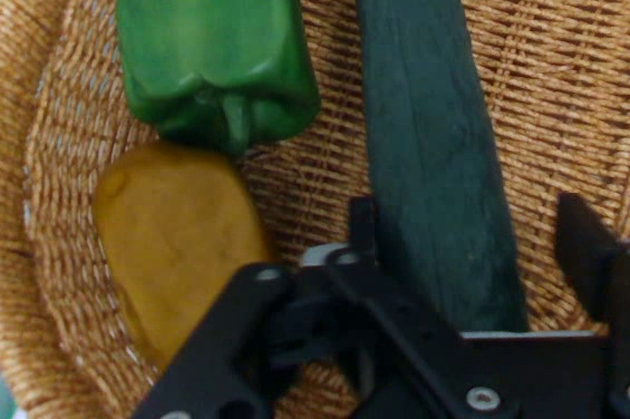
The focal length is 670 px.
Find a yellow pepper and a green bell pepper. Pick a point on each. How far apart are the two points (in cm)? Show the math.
Yellow pepper: at (173, 236), depth ≈ 21.6 cm
Green bell pepper: at (211, 17), depth ≈ 21.9 cm
Difference in the image plane ≈ 7.2 cm
Depth difference = 21.9 − 21.6 = 0.3 cm
Straight-line distance = √(difference in the image plane² + depth difference²) = √(7.2² + 0.3²) = 7.2 cm
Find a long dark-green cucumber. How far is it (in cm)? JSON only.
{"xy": [430, 128], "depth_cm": 17.8}
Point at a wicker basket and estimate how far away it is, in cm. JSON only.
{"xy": [580, 28], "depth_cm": 26.6}
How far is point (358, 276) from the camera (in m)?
0.134
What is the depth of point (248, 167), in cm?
26.9
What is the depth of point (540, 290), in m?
0.244
